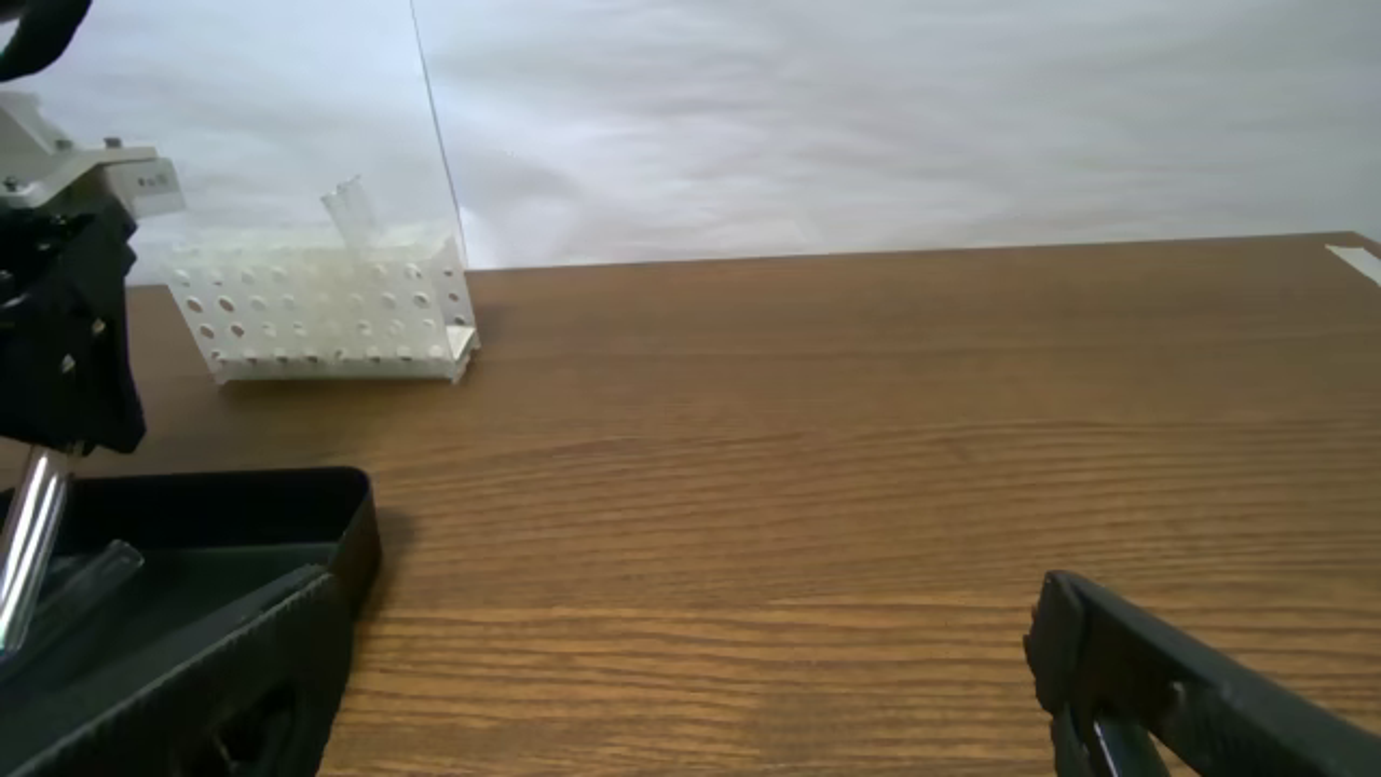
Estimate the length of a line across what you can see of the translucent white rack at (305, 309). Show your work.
Real size ~ 18.6 cm
Opposite edges: (167, 281), (463, 278)
Apparent size = sqrt((463 - 167)**2 + (281 - 278)**2) = 296 px
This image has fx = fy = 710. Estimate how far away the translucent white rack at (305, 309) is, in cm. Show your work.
Depth = focal length * real size / apparent size = 710 * 18.6 / 296 = 44.6 cm
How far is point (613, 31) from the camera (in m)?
0.54
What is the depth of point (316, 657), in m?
0.09
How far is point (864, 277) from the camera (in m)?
0.58
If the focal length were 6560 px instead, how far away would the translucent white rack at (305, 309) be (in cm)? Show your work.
Depth = focal length * real size / apparent size = 6560 * 18.6 / 296 = 412.2 cm
